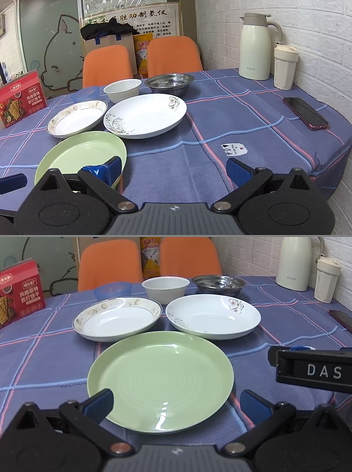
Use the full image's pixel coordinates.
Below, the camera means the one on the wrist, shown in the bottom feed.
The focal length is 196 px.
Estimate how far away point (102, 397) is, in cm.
11.8
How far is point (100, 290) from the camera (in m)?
0.448
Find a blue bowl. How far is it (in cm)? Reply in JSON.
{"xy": [112, 290], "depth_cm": 46.0}
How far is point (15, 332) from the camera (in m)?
0.357
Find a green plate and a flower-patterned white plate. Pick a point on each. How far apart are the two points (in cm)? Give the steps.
Green plate: at (160, 379), depth: about 24.6 cm
Flower-patterned white plate: at (212, 315), depth: about 40.1 cm
Difference in the image plane: about 13.9 cm
Depth difference = 40.1 - 24.6 = 15.5 cm
Straight-line distance = sqrt(difference in the image plane^2 + depth difference^2) = sqrt(13.9^2 + 15.5^2) = 20.8 cm
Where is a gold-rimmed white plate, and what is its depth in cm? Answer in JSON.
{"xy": [117, 318], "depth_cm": 39.5}
